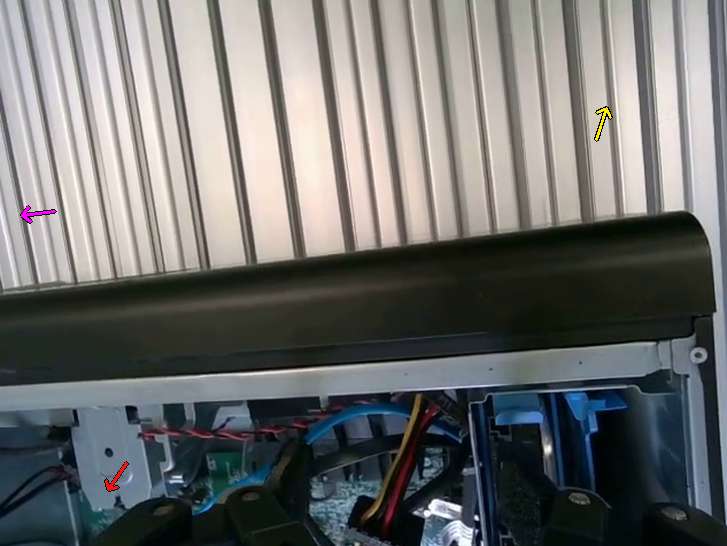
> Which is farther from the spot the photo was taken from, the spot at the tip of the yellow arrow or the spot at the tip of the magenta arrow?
the spot at the tip of the magenta arrow
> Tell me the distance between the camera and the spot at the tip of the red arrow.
27.0cm
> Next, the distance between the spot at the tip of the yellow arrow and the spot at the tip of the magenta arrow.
46.8cm
